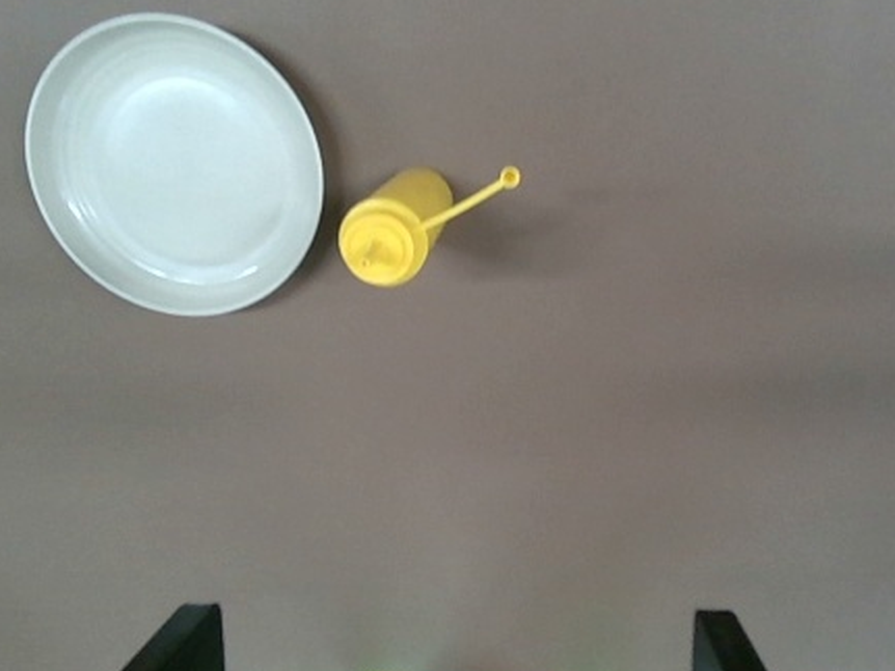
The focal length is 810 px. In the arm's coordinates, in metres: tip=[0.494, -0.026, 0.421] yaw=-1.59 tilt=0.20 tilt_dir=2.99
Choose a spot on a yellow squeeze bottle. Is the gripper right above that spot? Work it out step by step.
Yellow squeeze bottle: at (391, 229)
Spot straight below the gripper: (511, 234)
Error right in the image ≈ -0.058 m
Error up in the image ≈ 0.032 m
Image right, in the arm's axes = (cos(yaw), sin(yaw)) = (cos(-1.59), sin(-1.59)) = (-0.019, -1.000)
Image up, in the arm's axes = (-sin(yaw), cos(yaw)) = (1.000, -0.019)
Move = error right · image right + error up · image up = -0.058 · (-0.019, -1.000) + 0.032 · (1.000, -0.019) = (0.033, 0.057) m
New position = tip + move = (0.494, -0.026) + (0.033, 0.057) = (0.527, 0.031) m
Distance to move = √(0.033² + 0.057²) = 0.066 m
Lined up (within 0.02 m)? 0.066 ≥ 0.02, so no
